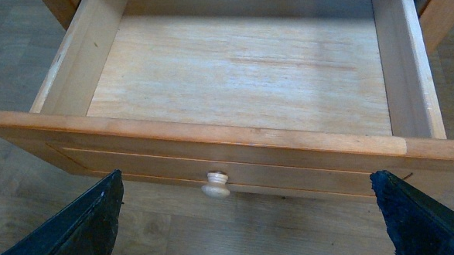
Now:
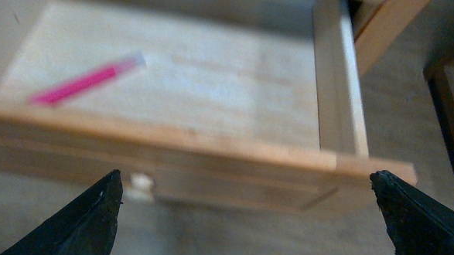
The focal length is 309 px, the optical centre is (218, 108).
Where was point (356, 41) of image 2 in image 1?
[420, 16]
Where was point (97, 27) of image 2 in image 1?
[162, 40]
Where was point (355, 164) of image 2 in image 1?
[428, 146]
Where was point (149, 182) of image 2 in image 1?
[224, 178]
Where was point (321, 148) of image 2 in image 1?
[393, 133]
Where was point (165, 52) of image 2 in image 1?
[224, 55]
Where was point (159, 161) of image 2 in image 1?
[231, 159]
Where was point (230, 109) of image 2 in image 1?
[293, 101]
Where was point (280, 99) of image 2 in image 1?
[343, 85]
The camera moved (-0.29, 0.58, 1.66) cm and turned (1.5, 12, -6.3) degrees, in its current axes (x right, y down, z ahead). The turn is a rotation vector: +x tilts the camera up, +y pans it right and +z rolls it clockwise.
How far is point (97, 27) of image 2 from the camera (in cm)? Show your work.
Same point in image 1: (162, 40)
Lens distortion: small
With the camera's turn undone = (162, 40) rotated by (-1.5, -12, 6.3) degrees = (100, 35)
Parallax in y = 35 - 27 = 8 px, too small to triangulate
Depth by eye: about 34.7 cm
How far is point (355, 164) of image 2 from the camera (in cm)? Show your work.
Same point in image 1: (428, 146)
Lens distortion: small
With the camera's turn undone = (428, 146) rotated by (-1.5, -12, 6.3) degrees = (340, 167)
Parallax in x = 340 - 355 = -15 px
Pixels from centre = 340 - 218 = 122 px
Depth = (focal length * move right - pixels from centre * move ahead) / parallax = (309 * (-0.29) - 122 * 1.66) / (-15) = (-89.61 - 202.52) / (-15) = -292.13 / (-15) = 19.5 cm
